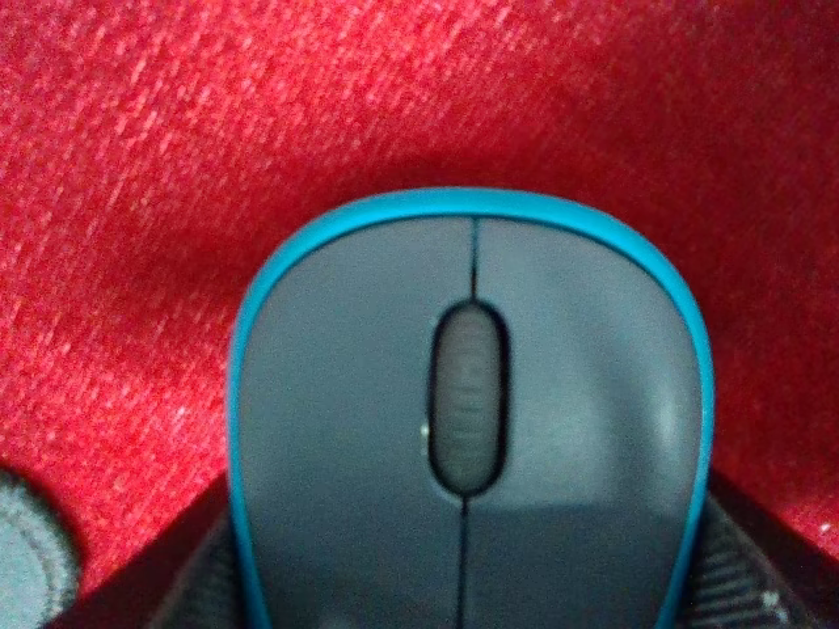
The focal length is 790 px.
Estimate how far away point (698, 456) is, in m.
0.095
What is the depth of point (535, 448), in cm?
9.1
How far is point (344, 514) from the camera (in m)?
0.092
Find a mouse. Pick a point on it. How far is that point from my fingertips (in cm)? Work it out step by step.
Where the fingertips would meet: pixel (450, 512), depth ≈ 12.4 cm
Mouse: pixel (469, 376), depth ≈ 9.1 cm
Forward = object depth - fingertip depth = 9.1 - 12.4 = -3.3 cm
Right of the fingertips ≈ 0.1 cm
Down from the fingertips ≈ -2.3 cm
Straight-line distance = √(forward² + right² + down²) = √((-3.3)² + 0.1² + (-2.3)²) = 4.0 cm
